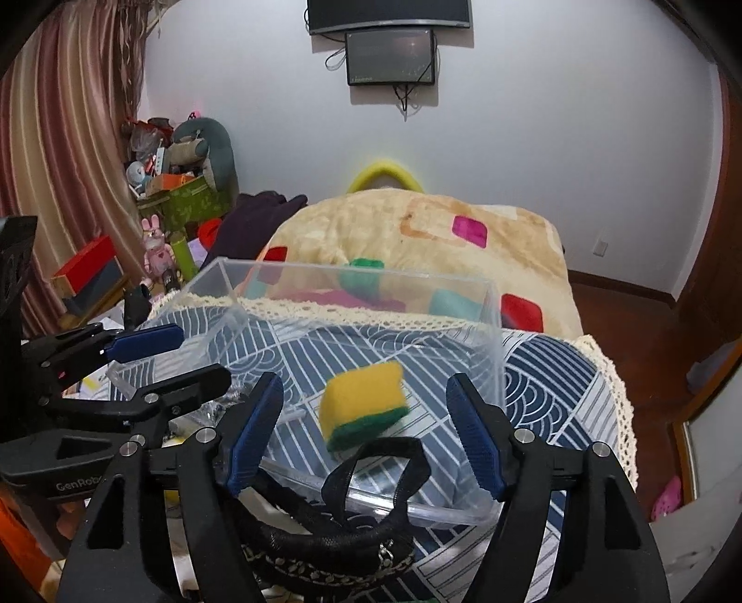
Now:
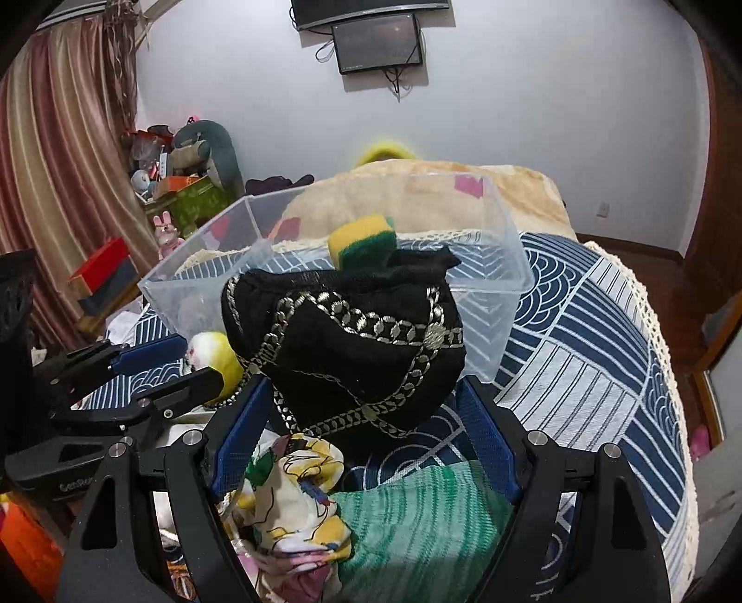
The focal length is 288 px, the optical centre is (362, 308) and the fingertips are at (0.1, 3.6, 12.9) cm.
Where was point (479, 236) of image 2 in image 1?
[471, 332]
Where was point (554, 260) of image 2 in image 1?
[543, 393]
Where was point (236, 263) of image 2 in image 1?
[210, 327]
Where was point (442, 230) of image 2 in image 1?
[431, 316]
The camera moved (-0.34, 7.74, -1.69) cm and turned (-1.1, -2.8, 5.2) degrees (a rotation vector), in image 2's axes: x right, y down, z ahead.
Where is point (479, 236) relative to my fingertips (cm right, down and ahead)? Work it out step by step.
Match in image 1: (471, 332)
Lens distortion: too large to triangulate
Depth by eye ≈ 25.3 cm
Right of the camera ≈ 11.1 cm
Down from the camera ≈ -6.8 cm
Offset = (right, down, depth) - fingertips = (11.1, -6.8, 25.3) - (0.1, 3.6, 12.9) = (11.0, -10.4, 12.4) cm
Between the fingers? no
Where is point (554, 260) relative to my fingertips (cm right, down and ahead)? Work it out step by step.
Match in image 1: (543, 393)
Lens distortion: too large to triangulate
Depth by eye ≈ 18.1 cm
Right of the camera ≈ 14.5 cm
Down from the camera ≈ -3.6 cm
Offset = (right, down, depth) - fingertips = (14.5, -3.6, 18.1) - (0.1, 3.6, 12.9) = (14.4, -7.2, 5.2) cm
Between the fingers? no
